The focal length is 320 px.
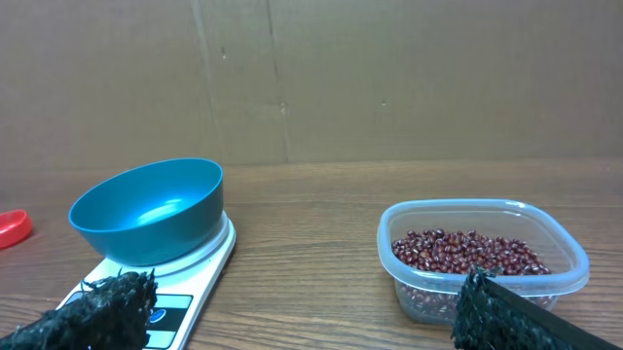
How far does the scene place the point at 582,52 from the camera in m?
0.489

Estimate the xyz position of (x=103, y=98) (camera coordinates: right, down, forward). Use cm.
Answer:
(-43.4, -15.8, 66.2)

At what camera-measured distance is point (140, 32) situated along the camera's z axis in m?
0.591

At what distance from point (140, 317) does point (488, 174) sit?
55.7 centimetres

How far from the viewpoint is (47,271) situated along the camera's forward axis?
41.1 cm

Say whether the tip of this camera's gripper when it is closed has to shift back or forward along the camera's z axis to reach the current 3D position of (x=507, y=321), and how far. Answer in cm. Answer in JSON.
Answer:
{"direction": "back", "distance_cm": 2.0}

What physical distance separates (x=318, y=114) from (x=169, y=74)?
0.992ft

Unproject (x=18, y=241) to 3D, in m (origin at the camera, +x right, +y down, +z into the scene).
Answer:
(-0.449, 0.106, 0.485)

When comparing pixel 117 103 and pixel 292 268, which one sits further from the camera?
pixel 117 103

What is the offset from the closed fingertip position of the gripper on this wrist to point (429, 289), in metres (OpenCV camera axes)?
(0.093, 0.054, 0.147)

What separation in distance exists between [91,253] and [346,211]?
366 mm

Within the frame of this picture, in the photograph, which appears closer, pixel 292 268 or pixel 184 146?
pixel 292 268

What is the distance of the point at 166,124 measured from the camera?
0.663 metres

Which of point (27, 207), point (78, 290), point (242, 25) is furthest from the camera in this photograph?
point (27, 207)

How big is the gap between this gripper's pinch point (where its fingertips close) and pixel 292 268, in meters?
0.286

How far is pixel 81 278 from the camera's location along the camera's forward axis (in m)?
0.392

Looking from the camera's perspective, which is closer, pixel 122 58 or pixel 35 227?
pixel 35 227

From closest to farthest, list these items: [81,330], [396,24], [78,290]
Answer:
[81,330]
[78,290]
[396,24]

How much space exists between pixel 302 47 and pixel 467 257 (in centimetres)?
43.1

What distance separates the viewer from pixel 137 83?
2.082 feet

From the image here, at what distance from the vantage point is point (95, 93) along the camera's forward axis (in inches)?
25.96

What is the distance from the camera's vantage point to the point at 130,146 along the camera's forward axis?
70.0cm

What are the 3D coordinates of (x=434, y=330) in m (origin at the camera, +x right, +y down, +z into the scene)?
(0.112, 0.140, 0.280)

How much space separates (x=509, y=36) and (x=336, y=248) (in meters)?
0.434

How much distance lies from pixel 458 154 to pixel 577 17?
0.262m

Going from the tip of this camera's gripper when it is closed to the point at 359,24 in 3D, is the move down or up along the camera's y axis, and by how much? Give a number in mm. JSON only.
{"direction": "up", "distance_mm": 284}

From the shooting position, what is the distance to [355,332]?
285 mm
